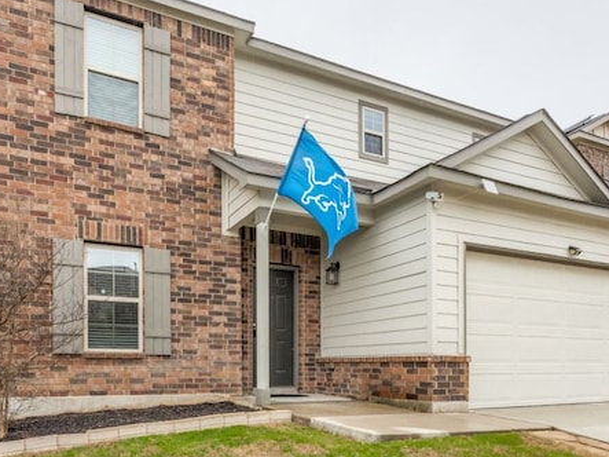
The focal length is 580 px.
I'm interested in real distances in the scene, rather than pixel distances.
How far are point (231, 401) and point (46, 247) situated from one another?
3119mm

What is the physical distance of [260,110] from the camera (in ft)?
31.8

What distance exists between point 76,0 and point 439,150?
7174 mm

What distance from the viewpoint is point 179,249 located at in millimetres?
8367

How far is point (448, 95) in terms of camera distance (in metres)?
48.8

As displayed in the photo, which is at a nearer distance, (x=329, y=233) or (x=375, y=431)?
(x=375, y=431)

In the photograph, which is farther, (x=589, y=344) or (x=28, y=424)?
(x=589, y=344)

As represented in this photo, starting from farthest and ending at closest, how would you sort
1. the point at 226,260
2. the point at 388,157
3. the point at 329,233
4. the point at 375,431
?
1. the point at 388,157
2. the point at 226,260
3. the point at 329,233
4. the point at 375,431

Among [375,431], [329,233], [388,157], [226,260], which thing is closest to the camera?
[375,431]

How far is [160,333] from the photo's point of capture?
317 inches

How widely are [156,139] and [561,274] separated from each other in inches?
260

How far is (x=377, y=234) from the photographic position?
9.13 meters

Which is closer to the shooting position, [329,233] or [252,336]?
[329,233]

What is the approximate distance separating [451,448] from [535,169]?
6.19 metres

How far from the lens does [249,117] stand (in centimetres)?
956

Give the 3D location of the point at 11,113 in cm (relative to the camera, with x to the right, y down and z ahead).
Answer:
(-375, -147, 744)

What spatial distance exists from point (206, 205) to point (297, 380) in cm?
349

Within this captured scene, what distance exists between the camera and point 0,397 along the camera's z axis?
5930mm

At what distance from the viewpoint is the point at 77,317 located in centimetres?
754

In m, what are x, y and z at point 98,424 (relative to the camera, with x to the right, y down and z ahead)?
(-2.18, 2.06, 6.32)

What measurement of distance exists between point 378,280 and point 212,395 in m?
2.94

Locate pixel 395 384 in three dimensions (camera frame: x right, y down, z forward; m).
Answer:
(1.27, 2.17, 8.24)

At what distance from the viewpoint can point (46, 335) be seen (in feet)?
24.1
